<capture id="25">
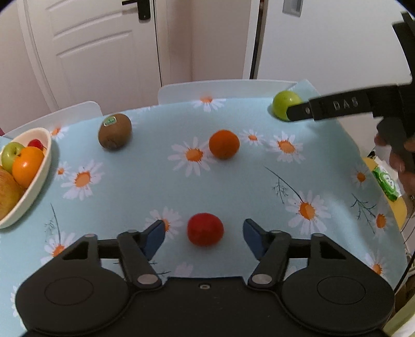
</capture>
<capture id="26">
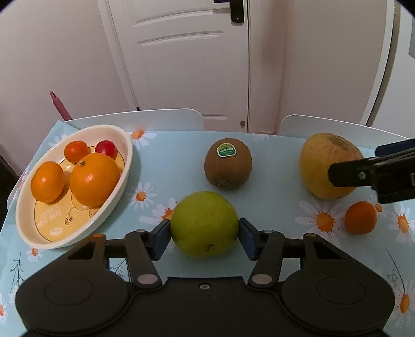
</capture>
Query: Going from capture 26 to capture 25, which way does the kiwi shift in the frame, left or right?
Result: left
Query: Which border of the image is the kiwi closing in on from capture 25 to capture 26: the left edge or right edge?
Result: right edge
